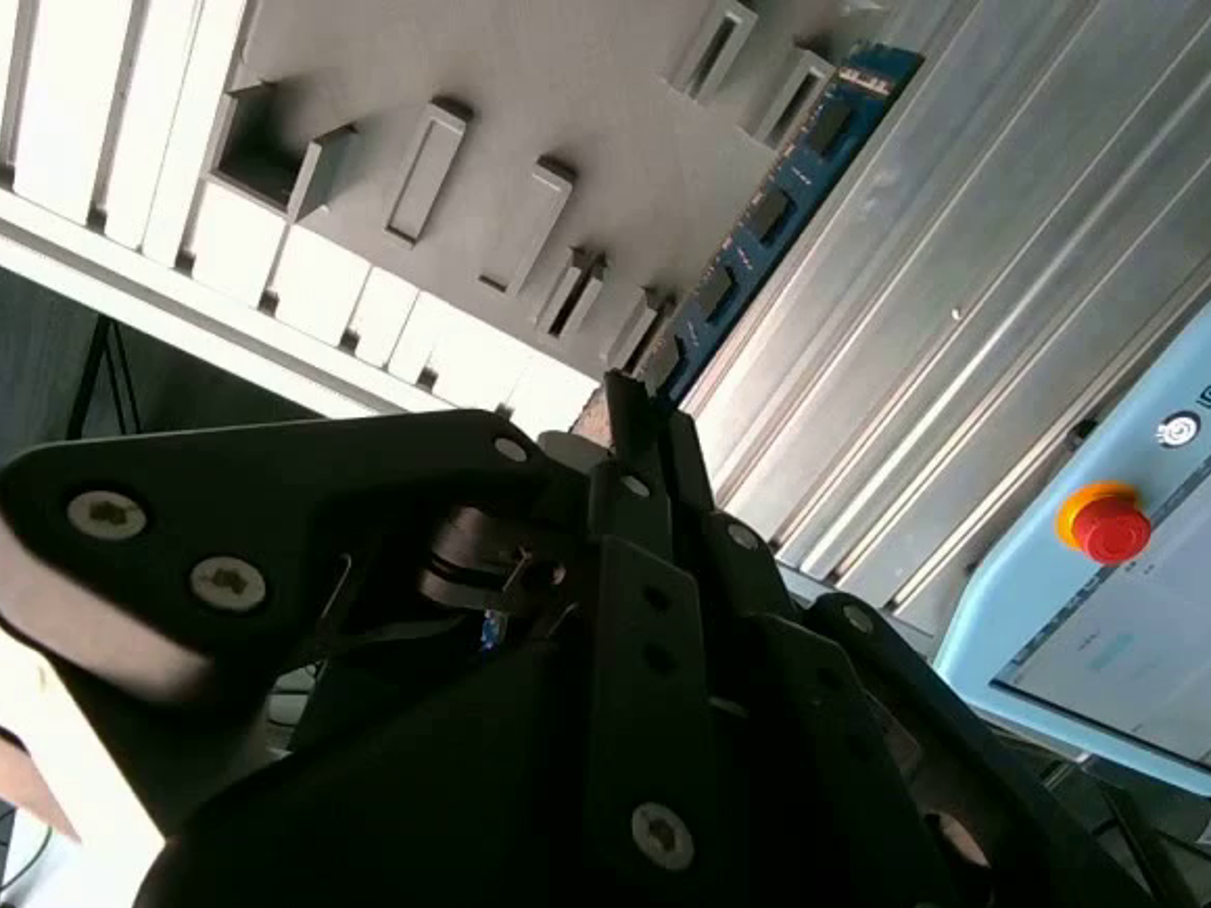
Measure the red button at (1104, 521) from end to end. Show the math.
True span ≈ 3.1 cm
Opposite edges: (1088, 503), (1135, 556)
Span in the image = sqrt((1135 - 1088)^2 + (556 - 503)^2) = 71 px
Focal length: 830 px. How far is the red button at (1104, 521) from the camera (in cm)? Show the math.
Depth = focal length * true span / span in the image = 830 * 3.1 / 71 = 36.2 cm
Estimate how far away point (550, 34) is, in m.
0.31
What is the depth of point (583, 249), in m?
0.35
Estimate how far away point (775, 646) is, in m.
0.10
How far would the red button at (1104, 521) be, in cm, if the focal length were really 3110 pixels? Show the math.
Depth = focal length * true span / span in the image = 3110 * 3.1 / 71 = 135.8 cm
